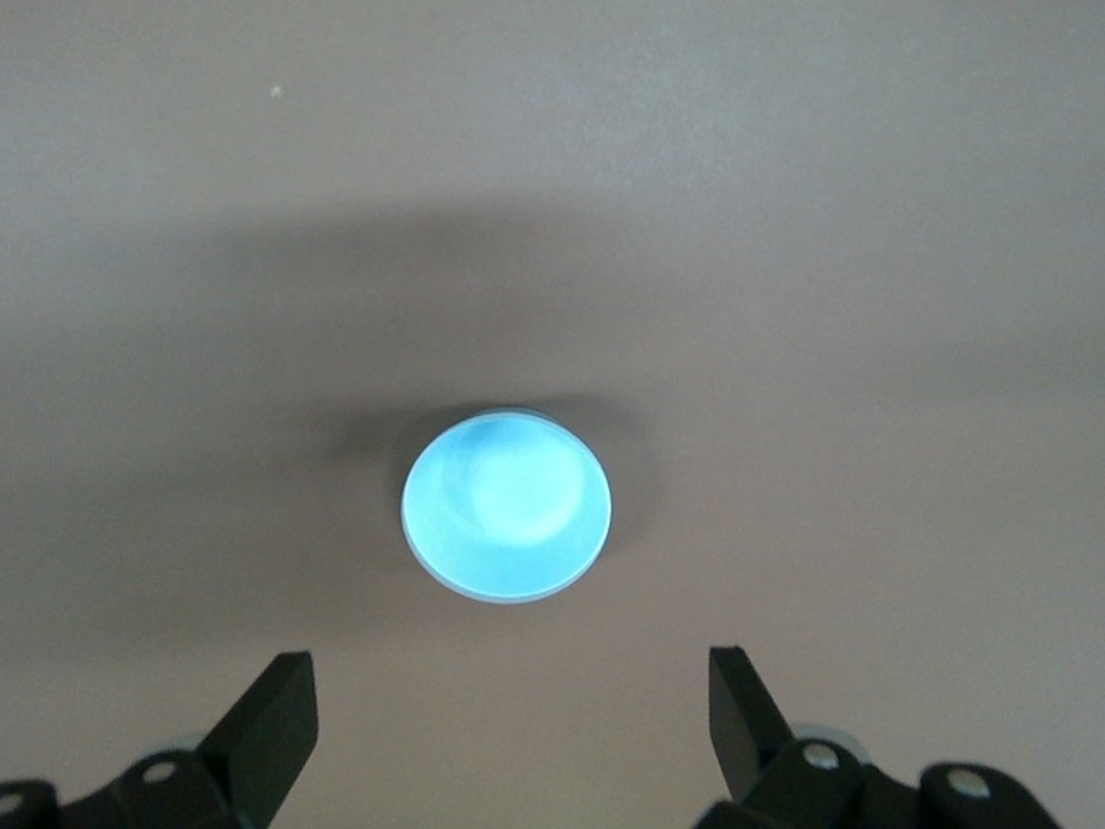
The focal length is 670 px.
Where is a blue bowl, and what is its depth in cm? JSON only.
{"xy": [508, 505], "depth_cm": 43.0}
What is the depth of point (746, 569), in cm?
45.6
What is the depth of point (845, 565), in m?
0.457
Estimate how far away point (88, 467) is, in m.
0.423
